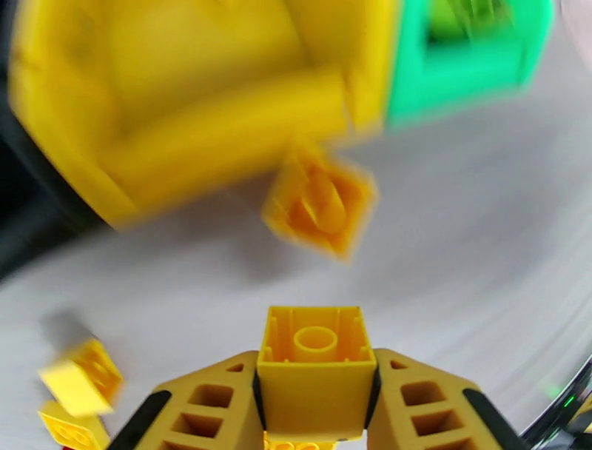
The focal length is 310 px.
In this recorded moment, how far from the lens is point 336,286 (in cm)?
16.0

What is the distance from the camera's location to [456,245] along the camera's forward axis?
177mm

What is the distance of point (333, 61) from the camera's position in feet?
0.385

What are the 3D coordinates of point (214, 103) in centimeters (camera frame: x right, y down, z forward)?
(-4.1, -5.4, 13.1)

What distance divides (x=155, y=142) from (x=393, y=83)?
0.291ft

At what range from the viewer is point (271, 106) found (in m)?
0.100

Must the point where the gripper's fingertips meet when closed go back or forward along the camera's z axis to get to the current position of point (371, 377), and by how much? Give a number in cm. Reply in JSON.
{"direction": "back", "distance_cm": 1.8}

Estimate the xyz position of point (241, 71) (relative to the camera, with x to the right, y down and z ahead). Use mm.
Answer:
(-30, -70, 132)

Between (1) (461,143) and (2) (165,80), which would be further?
(1) (461,143)

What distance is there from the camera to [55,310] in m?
0.124

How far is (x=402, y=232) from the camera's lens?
6.57 inches

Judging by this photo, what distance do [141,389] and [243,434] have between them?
0.133 meters

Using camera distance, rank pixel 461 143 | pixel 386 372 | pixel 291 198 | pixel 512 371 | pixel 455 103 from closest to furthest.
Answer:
pixel 386 372
pixel 291 198
pixel 455 103
pixel 461 143
pixel 512 371

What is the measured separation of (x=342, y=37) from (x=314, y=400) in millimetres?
124

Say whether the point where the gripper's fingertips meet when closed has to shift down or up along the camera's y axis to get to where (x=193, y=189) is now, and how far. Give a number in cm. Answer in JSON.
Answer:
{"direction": "up", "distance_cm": 6.0}

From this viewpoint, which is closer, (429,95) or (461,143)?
(429,95)

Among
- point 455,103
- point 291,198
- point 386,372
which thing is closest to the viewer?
point 386,372

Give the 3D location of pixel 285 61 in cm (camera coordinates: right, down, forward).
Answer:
(-1.0, -7.6, 13.6)

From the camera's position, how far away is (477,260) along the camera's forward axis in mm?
183

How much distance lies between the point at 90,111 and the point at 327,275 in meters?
0.134

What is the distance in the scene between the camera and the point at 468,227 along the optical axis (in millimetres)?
179

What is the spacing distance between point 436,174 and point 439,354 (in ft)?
0.396

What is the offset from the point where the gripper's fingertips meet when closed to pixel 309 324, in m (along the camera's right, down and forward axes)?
(-0.001, -0.012, 0.013)

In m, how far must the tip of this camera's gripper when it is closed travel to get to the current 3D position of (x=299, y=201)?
0.059

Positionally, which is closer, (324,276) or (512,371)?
(324,276)

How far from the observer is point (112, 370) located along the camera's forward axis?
13.2 cm

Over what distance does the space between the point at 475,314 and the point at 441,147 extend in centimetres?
11.8
